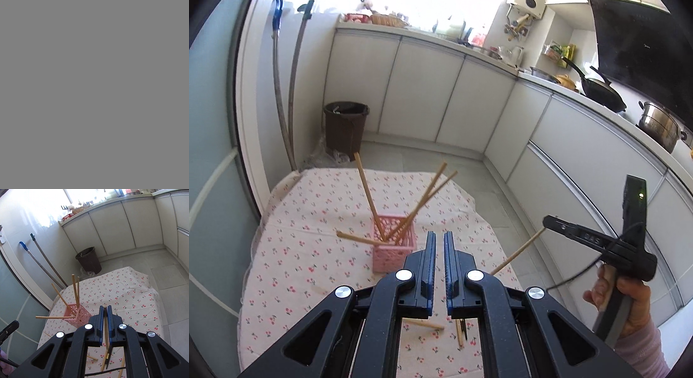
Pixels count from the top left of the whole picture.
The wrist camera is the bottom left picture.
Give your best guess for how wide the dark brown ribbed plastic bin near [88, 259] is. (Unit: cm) The dark brown ribbed plastic bin near [88, 259]: about 22.2 centimetres.
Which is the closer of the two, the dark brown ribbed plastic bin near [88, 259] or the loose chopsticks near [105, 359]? the loose chopsticks
